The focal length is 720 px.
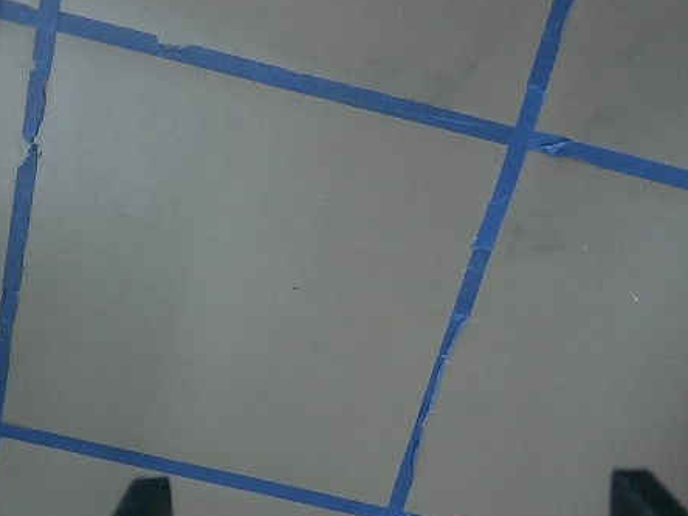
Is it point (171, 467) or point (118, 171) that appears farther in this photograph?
point (171, 467)

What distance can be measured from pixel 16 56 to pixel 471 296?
0.868ft

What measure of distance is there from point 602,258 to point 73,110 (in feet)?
0.934

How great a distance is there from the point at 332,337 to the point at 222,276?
0.069 metres

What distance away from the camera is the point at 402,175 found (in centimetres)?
37.0

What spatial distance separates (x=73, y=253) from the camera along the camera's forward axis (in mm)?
384

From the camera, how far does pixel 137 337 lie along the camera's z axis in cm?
40.0

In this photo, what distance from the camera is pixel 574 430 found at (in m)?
0.419

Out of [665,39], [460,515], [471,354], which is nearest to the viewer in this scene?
[665,39]

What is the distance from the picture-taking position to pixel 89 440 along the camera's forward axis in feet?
1.384

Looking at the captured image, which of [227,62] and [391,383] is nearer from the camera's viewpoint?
[227,62]

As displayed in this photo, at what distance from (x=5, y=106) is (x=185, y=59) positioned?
0.096m

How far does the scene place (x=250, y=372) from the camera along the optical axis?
407 millimetres

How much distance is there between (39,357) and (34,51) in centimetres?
16.8

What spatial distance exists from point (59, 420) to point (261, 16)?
25.6 cm

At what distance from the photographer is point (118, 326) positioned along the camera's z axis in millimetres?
398

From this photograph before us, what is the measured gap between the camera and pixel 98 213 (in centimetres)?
37.7

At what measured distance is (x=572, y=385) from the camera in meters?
0.409

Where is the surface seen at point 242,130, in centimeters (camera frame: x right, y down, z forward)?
(-5.2, -6.5, 36.3)

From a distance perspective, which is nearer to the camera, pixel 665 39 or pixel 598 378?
pixel 665 39

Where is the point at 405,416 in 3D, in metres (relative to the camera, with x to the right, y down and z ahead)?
(0.035, 0.090, 0.416)

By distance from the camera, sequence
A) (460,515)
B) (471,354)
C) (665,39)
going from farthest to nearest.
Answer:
(460,515)
(471,354)
(665,39)

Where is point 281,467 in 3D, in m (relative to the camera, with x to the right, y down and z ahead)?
(-0.037, 0.123, 0.427)
